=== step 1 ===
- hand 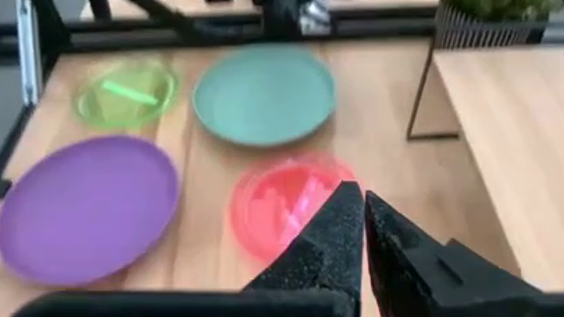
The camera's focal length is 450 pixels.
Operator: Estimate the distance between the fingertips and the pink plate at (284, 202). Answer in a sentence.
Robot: The fingertips are 42.9 cm from the pink plate at (284, 202).
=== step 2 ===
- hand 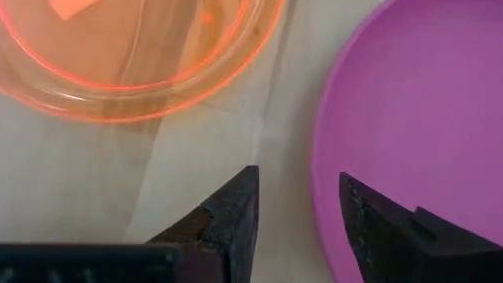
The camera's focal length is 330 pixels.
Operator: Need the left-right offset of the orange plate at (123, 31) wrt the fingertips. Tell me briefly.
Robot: Just about 7.8 cm to the left.
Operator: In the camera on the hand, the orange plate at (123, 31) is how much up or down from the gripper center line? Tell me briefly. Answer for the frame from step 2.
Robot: Just 4.2 cm up.
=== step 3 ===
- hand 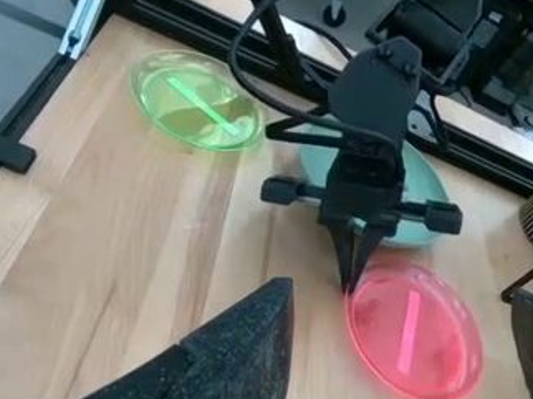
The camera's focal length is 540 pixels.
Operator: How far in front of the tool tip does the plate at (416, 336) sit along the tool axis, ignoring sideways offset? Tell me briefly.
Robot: Looks like 34.5 cm.
